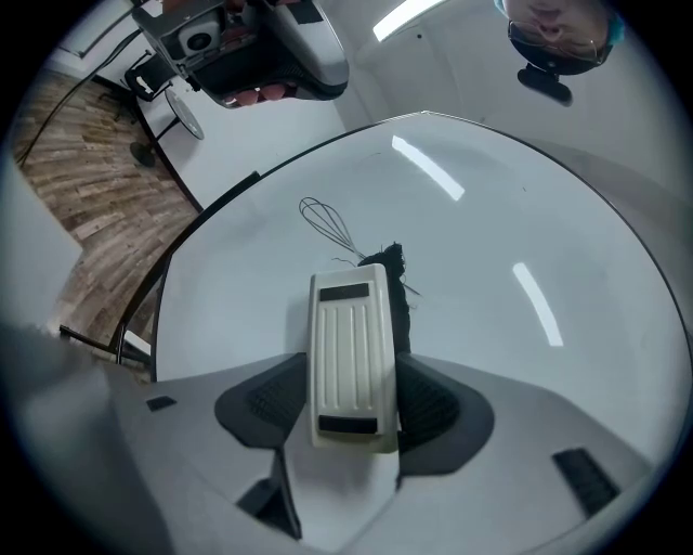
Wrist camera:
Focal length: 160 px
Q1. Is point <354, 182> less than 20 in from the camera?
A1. Yes

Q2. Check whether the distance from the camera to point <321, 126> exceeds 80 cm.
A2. Yes

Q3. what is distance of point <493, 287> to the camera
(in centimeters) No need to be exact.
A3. About 10 cm

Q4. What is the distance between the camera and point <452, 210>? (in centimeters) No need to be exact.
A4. About 15 cm

